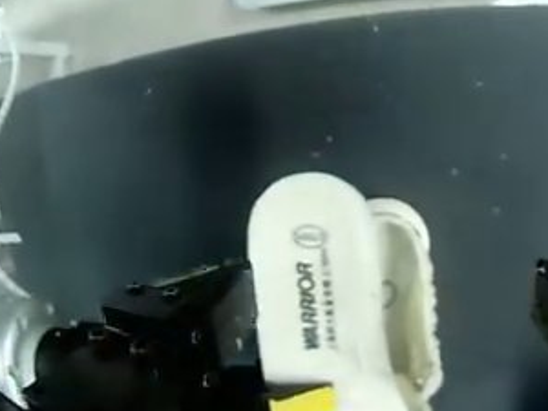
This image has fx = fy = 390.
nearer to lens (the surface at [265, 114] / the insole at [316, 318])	the insole at [316, 318]
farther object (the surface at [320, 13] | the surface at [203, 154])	the surface at [320, 13]
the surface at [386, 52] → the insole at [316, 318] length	8.5 in
